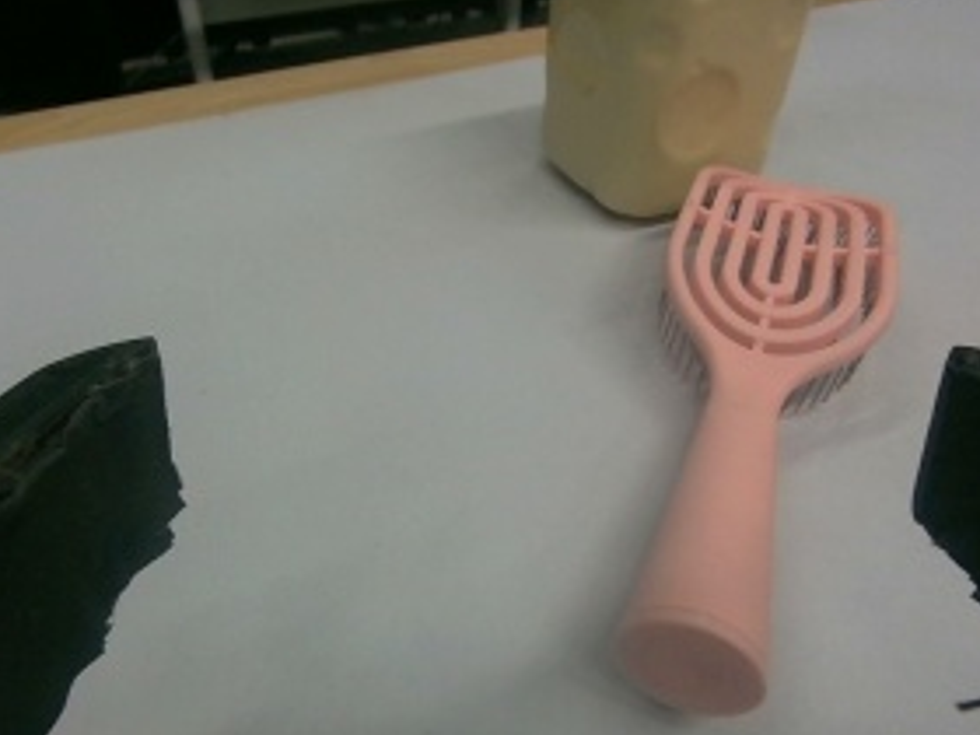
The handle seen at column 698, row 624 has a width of 2.7 cm.
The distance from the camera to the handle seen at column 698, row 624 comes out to 15.1 cm.
